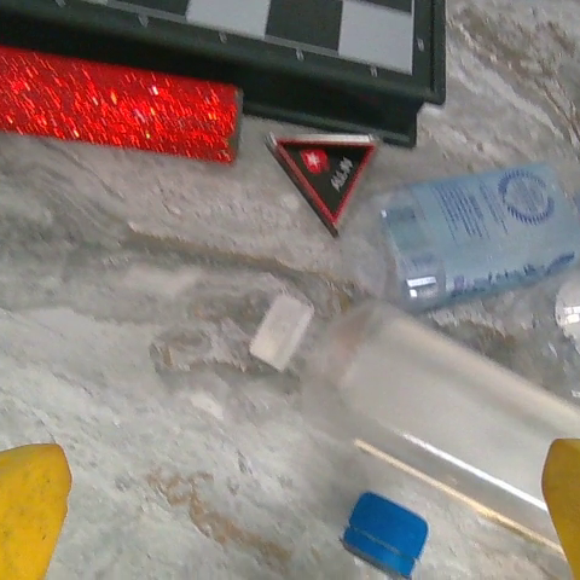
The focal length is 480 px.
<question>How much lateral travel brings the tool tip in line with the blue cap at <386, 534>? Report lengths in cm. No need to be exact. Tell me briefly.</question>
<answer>Maybe 3 centimeters to the right.</answer>
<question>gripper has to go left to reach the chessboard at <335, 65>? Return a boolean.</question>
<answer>False</answer>
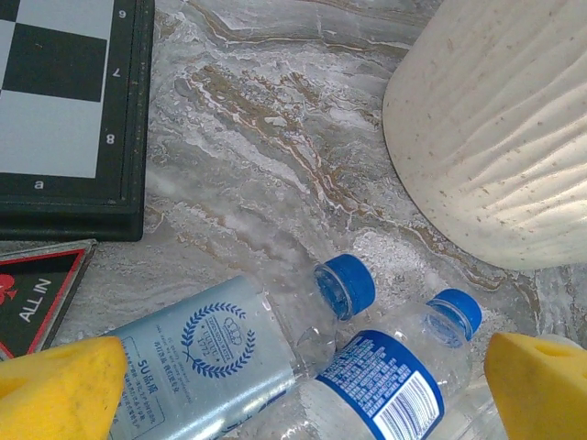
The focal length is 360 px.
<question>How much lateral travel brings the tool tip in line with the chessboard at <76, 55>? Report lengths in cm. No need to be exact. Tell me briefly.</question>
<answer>Maybe 11 centimeters to the left.</answer>
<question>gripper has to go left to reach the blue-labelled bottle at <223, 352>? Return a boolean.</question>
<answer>True</answer>
